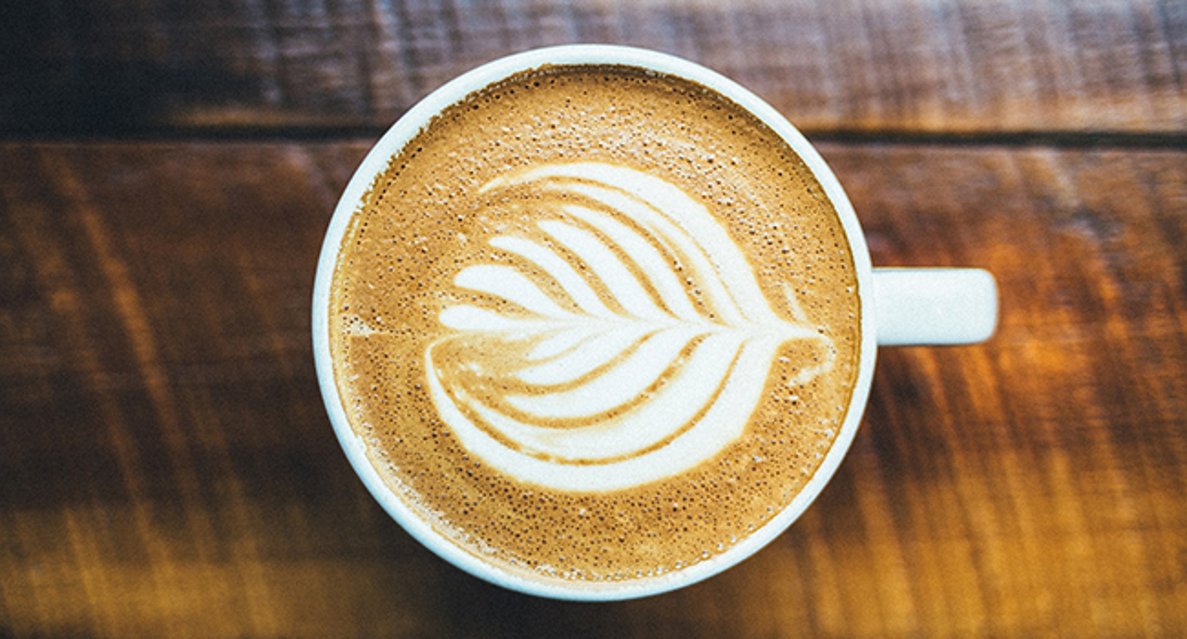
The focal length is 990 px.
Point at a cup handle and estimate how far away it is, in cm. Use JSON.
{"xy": [934, 305], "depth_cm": 17.7}
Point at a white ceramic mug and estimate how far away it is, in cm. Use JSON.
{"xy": [877, 293], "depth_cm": 17.8}
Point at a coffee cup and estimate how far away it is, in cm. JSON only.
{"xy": [609, 320], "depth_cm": 17.8}
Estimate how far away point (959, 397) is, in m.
0.213
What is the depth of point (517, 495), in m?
0.178
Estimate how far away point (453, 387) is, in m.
0.177
